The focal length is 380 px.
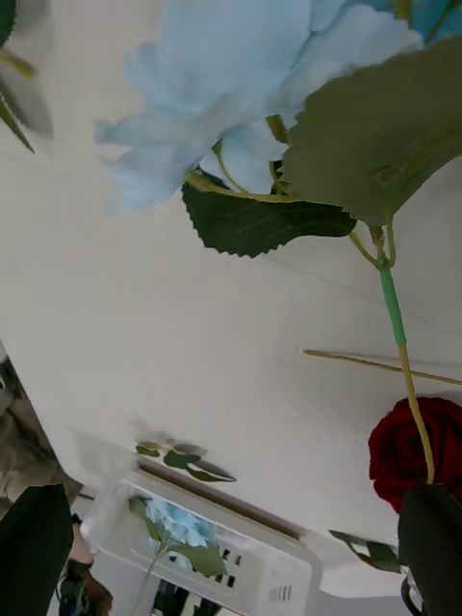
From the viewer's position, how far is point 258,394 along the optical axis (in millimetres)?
348

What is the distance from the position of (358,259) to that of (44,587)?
0.635 ft

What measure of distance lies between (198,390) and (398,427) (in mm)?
188

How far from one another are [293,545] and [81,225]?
1.850 feet

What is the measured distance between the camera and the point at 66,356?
432 mm

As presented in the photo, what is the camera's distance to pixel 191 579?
733 mm

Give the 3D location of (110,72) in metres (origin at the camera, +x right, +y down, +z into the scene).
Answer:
(-0.057, -0.115, 0.183)

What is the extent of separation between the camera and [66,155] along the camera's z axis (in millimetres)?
227

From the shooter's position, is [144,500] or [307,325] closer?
[307,325]

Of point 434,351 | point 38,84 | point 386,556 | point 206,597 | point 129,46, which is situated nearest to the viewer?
point 129,46

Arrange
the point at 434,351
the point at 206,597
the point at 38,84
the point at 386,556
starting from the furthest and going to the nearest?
the point at 206,597
the point at 386,556
the point at 434,351
the point at 38,84

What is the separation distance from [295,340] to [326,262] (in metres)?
0.077

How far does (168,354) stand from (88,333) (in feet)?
0.293

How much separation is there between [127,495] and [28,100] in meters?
0.727

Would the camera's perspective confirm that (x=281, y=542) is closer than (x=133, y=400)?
No

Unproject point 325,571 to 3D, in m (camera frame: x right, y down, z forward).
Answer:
(0.195, 0.513, 0.733)

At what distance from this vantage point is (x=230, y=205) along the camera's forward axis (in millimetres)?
172

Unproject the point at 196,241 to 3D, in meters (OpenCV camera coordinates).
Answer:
(-0.019, -0.043, 0.241)

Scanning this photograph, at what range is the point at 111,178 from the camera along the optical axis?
0.749ft

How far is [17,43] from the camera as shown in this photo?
188 mm

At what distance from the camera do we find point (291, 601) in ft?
1.976

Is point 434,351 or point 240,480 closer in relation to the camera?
point 434,351

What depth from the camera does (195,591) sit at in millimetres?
726
